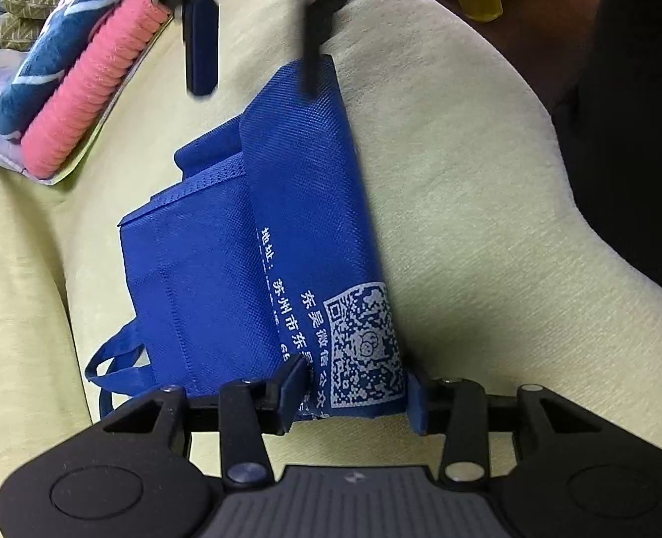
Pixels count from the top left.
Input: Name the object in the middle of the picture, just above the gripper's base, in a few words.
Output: Folded fabric tote bag
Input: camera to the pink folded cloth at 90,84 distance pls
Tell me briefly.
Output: Roughly 0.478 m from the viewpoint.
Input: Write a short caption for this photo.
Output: Robot gripper over a folded bag
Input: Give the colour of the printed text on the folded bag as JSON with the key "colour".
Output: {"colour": "white"}
